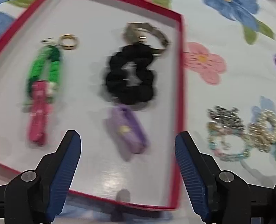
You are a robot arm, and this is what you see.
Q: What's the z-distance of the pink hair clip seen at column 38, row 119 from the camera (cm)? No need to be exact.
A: around 17cm
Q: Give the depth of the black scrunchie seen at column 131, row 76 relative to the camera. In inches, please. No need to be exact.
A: around 9in
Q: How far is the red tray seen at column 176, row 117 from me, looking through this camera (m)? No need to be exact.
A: around 0.23m
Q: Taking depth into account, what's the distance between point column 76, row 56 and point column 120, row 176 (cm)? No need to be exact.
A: around 15cm
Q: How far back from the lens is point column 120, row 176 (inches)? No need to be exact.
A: around 7in
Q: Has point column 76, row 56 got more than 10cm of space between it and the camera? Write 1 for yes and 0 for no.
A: 1
